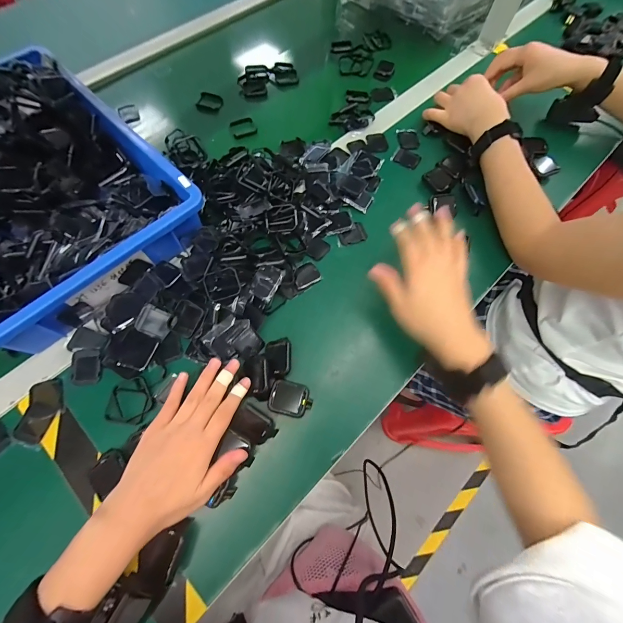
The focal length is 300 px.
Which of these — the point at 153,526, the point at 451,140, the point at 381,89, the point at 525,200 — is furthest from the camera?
the point at 381,89

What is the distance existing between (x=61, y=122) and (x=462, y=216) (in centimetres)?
62.0

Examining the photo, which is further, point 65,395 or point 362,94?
point 362,94

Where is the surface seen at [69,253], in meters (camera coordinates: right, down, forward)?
(-0.283, -0.068, 0.350)

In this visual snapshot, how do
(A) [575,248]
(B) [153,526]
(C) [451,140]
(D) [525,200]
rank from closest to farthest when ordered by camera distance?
(B) [153,526] < (A) [575,248] < (D) [525,200] < (C) [451,140]

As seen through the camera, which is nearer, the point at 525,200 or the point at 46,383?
the point at 46,383

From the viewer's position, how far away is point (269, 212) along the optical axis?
1.386 ft

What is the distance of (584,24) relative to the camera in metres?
0.642

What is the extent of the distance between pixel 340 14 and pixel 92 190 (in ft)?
2.319

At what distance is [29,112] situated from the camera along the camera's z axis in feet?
1.371

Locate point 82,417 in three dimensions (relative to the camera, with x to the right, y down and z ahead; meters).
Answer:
(-0.258, 0.119, 0.338)

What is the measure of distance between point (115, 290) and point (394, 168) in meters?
0.448

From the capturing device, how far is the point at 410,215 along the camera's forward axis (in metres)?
0.362

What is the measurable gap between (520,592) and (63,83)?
78.5 cm

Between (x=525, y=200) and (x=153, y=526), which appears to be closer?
(x=153, y=526)

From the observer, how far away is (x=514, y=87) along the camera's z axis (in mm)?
495

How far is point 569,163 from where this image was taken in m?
0.527

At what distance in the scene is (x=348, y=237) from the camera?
43.7 cm

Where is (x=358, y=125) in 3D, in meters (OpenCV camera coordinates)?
(0.080, -0.321, 0.517)

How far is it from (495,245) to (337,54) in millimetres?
490

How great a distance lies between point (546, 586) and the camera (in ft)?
0.719

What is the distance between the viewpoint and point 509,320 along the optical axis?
49.4 centimetres

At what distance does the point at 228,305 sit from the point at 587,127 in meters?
0.689
